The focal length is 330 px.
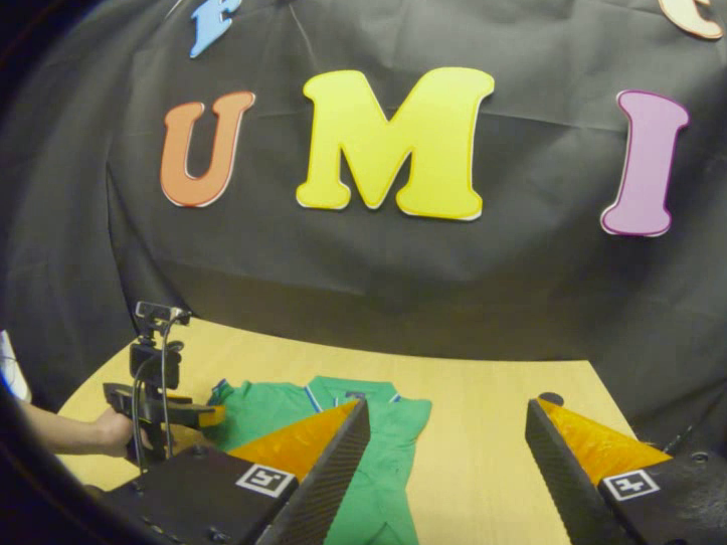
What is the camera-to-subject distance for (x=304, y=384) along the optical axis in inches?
23.71

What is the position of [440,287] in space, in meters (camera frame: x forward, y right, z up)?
(0.580, 0.142, -0.031)

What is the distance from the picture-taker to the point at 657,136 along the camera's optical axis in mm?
341

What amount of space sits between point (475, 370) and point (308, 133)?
2.124 feet

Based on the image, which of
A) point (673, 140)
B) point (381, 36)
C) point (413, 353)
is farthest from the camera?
point (413, 353)

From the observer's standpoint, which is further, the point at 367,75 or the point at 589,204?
the point at 367,75

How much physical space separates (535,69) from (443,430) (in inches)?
29.37

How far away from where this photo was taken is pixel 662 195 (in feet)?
1.231

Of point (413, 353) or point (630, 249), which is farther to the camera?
point (413, 353)

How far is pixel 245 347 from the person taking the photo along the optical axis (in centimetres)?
71.7

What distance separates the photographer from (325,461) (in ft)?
0.311

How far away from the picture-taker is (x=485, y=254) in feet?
1.745

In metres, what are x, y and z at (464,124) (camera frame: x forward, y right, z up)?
(0.474, 0.156, 0.288)

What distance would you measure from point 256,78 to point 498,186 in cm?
58.7

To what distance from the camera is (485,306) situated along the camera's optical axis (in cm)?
58.1

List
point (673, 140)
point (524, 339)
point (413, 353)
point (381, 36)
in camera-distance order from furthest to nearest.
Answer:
point (413, 353), point (524, 339), point (381, 36), point (673, 140)

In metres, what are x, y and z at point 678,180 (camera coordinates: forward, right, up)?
(0.353, 0.562, 0.200)

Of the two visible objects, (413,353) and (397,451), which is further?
(413,353)

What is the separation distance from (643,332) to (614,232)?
27.7 centimetres

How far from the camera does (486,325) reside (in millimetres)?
607

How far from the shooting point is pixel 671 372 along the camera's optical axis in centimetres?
44.0

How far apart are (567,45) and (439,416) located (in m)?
0.836

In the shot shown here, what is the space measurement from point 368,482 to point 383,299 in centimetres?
38.3
